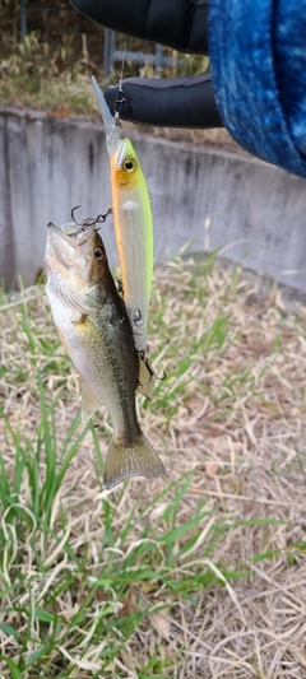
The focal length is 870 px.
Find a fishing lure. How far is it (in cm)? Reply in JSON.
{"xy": [130, 222], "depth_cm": 44.1}
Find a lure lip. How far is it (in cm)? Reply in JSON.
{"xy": [107, 120], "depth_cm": 43.3}
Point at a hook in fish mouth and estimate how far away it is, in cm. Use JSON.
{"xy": [91, 218], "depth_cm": 46.3}
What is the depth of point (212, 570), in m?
0.652
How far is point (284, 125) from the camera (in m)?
0.376
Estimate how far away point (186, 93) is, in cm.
52.6
